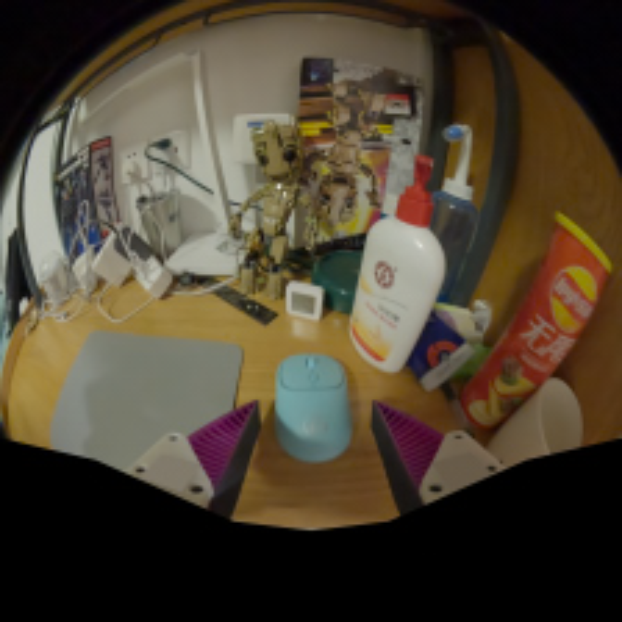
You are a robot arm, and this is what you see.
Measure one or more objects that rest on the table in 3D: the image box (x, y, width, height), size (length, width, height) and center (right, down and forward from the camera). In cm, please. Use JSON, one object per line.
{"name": "light blue computer mouse", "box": [275, 353, 78, 111], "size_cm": [10.1, 6.1, 2.5], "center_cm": [0.1, 8.2, 19.9]}

